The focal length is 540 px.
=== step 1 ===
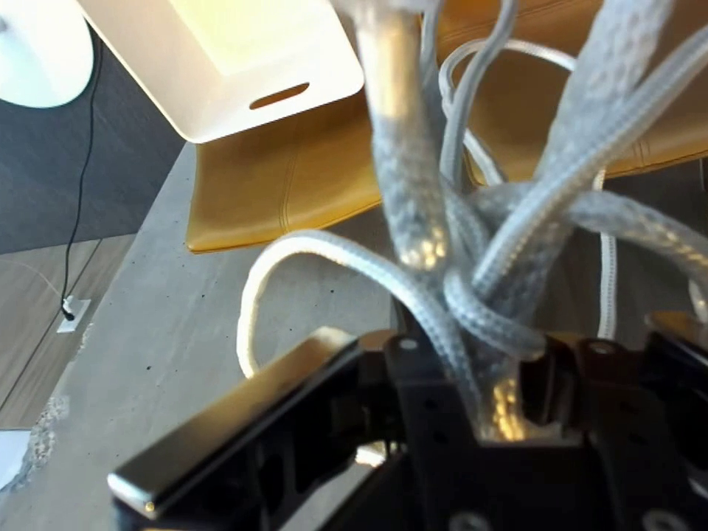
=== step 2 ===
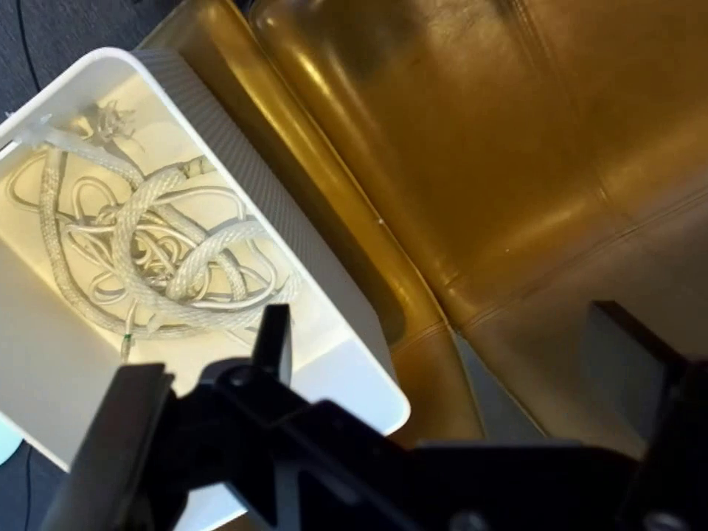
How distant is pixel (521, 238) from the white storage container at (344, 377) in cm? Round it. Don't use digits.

twenty-four centimetres

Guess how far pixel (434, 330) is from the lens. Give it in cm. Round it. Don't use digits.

sixty centimetres

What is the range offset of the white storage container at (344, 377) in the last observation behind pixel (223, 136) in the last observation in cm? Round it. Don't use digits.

thirteen centimetres

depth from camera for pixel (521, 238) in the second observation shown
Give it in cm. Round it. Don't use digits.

fifty-nine centimetres

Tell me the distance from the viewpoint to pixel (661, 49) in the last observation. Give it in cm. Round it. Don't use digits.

fifty-three centimetres

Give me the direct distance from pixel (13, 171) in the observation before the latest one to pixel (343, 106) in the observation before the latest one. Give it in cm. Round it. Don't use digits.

one hundred eighty-two centimetres

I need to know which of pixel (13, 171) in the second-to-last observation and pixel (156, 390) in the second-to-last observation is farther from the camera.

pixel (13, 171) in the second-to-last observation

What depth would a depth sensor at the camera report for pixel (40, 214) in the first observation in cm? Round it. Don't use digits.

two hundred twenty-one centimetres

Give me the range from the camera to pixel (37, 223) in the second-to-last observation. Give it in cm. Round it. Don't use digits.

two hundred twenty-five centimetres

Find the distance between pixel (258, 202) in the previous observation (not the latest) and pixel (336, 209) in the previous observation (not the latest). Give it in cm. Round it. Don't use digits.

fourteen centimetres

